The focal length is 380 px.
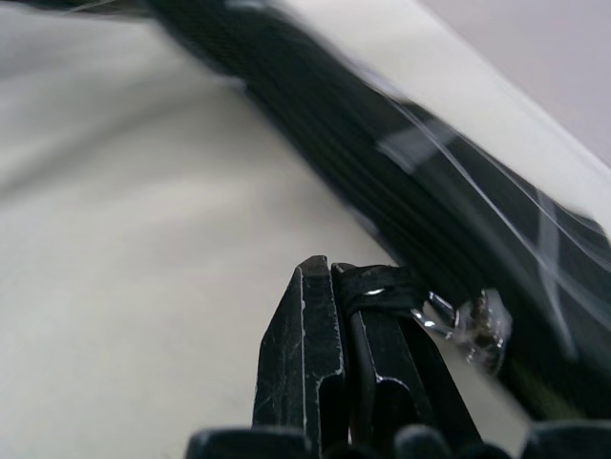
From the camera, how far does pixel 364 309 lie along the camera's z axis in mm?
70

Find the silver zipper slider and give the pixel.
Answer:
[473, 324]

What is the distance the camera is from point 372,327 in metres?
0.07

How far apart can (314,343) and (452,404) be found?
2.4 centimetres

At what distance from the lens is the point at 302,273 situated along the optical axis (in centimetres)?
7.5

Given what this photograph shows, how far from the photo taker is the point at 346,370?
6.0cm

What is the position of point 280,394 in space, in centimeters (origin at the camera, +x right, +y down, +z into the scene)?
(-0.3, 2.6, 5.9)

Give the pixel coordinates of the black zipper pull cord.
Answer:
(368, 302)

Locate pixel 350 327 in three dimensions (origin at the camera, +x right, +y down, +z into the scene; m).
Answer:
(0.009, 0.018, 0.069)

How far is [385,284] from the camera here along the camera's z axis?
0.07 metres

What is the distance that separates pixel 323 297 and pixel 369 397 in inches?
0.73

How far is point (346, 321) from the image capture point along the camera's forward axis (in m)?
0.07

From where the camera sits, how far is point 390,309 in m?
0.07

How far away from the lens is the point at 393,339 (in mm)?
65
